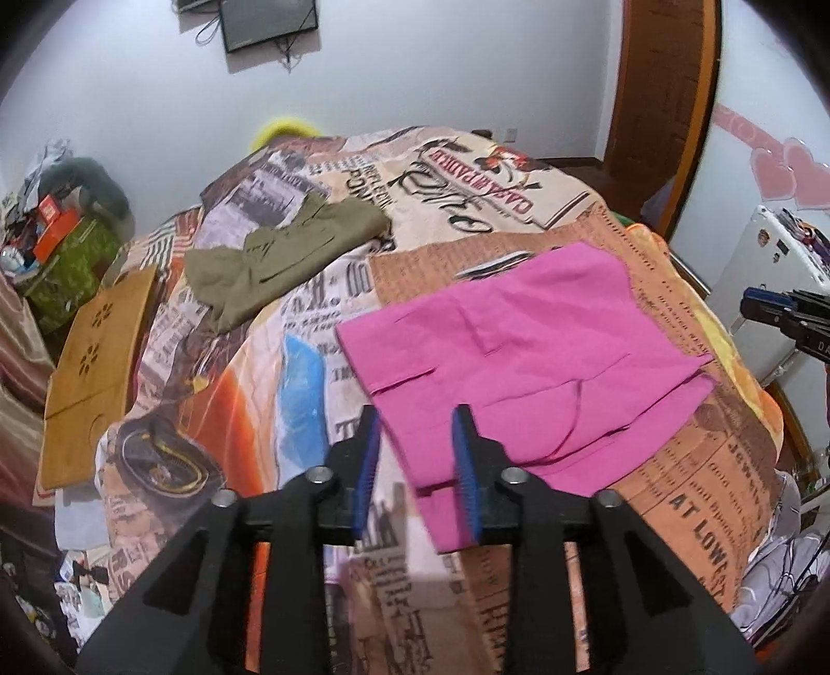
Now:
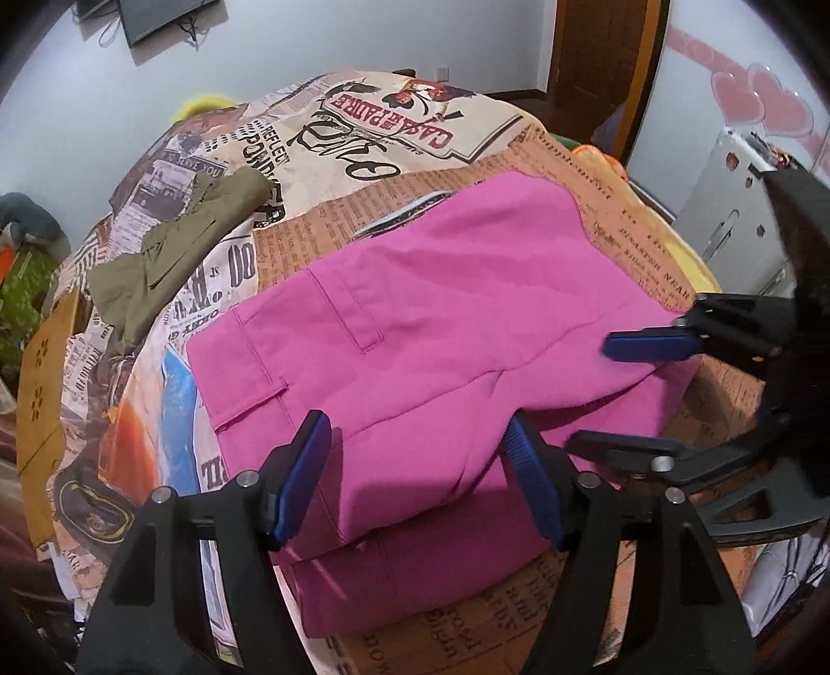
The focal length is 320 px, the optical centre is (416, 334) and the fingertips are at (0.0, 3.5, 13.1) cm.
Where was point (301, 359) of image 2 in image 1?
[443, 352]
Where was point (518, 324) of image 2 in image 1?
[587, 351]
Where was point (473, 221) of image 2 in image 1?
[558, 278]
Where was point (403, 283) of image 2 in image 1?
[512, 314]
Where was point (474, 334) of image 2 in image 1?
[560, 354]
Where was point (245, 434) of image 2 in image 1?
[400, 397]
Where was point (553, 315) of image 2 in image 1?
[610, 351]
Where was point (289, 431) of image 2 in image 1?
[439, 399]
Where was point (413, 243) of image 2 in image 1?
[519, 288]
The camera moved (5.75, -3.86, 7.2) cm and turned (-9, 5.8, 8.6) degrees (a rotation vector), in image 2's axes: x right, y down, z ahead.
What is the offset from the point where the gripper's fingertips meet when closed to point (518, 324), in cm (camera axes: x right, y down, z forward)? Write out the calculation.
Same point in image 1: (587, 351)
Lens distortion: noticeable, but triangulation still works here
Without the rotation = (587, 351) rotated by (9, -5.8, -8.6) degrees = (546, 279)
Parallax in y = 279 − 324 = -45 px
Pixels from centre = 279 − 334 = -55 px
Depth = (focal length × move down − pixels from centre × move ahead) ÷ parallax = (320 × (-3.86) − (-55) × 7.2) ÷ (-45) = (-1235.2 − (-396)) ÷ (-45) = -839.2 ÷ (-45) = 18.6 cm
Right of the camera ≈ 6.1 cm
Down from the camera ≈ -0.6 cm
Offset = (right, down, depth) − fingertips = (6.1, -0.6, 18.6) − (0.0, 3.5, 13.1) = (6.1, -4.1, 5.5) cm
Would closing now pinch that exact spot? no
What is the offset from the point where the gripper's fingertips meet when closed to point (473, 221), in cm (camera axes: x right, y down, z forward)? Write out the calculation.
Same point in image 1: (558, 278)
Lens distortion: too large to triangulate
Depth ≈ 23.5 cm
Right of the camera ≈ 4.5 cm
Down from the camera ≈ -8.7 cm
Offset = (right, down, depth) − fingertips = (4.5, -8.7, 23.5) − (0.0, 3.5, 13.1) = (4.5, -12.2, 10.4) cm
Would closing now pinch that exact spot? no
